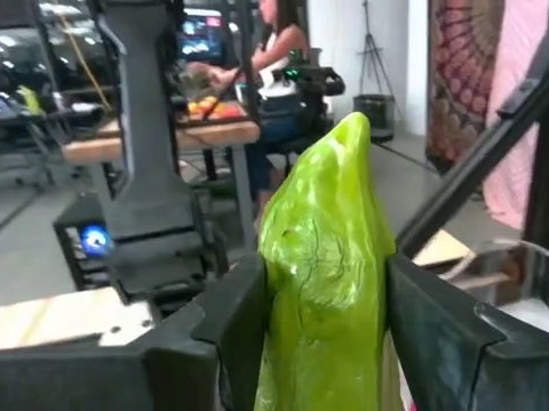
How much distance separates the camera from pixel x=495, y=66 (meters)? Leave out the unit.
2.302
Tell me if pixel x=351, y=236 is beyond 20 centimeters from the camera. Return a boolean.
false
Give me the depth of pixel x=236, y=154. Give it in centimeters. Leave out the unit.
162.7
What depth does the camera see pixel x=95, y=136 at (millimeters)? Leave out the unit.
1589
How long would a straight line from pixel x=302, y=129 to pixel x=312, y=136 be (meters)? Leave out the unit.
0.068
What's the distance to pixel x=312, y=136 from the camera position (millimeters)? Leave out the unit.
1847
